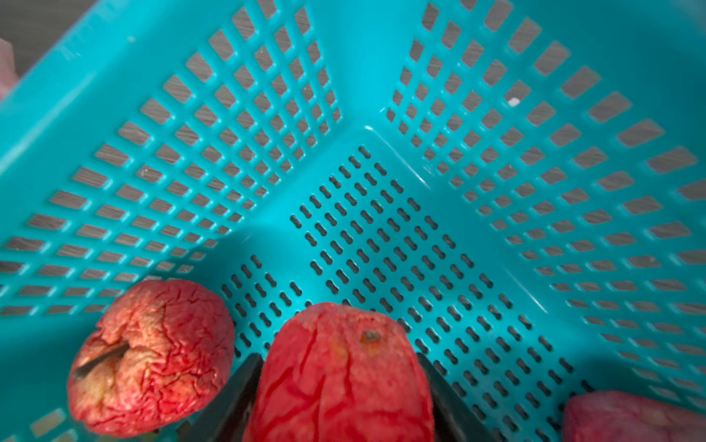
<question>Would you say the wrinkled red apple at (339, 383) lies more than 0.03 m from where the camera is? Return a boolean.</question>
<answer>True</answer>
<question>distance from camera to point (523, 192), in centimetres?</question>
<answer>12.5</answer>
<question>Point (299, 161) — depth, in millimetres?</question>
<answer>155</answer>
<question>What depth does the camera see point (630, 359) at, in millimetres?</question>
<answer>127</answer>
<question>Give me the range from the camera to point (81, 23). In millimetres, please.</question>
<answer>68</answer>
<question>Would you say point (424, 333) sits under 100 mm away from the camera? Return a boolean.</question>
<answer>False</answer>
